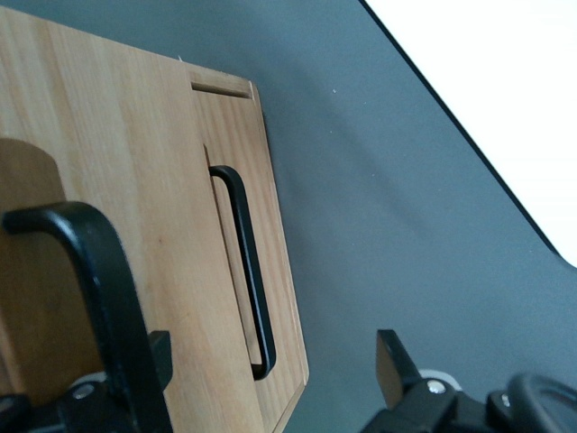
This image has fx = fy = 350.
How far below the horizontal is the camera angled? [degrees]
63
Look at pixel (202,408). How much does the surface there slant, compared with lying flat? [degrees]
84
